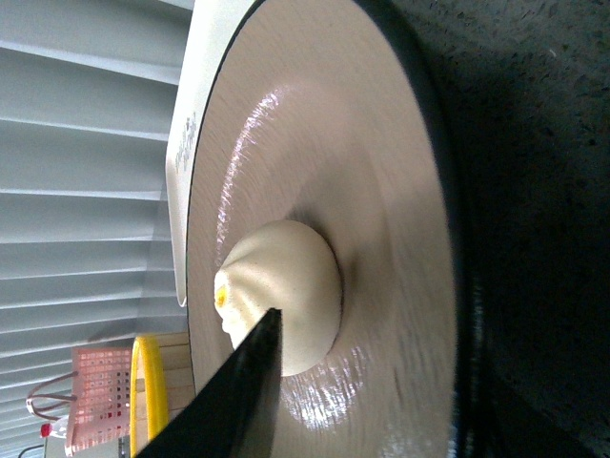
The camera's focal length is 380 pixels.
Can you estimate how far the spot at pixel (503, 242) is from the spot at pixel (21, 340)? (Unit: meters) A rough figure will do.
approx. 1.36m
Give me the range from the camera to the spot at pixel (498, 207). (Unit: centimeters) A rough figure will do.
approx. 11cm
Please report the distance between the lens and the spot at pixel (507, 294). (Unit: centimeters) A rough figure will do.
approx. 10cm
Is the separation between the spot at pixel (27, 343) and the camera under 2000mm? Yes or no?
yes
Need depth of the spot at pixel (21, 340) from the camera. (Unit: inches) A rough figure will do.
approx. 43in
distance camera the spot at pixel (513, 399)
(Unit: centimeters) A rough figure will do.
approx. 7cm
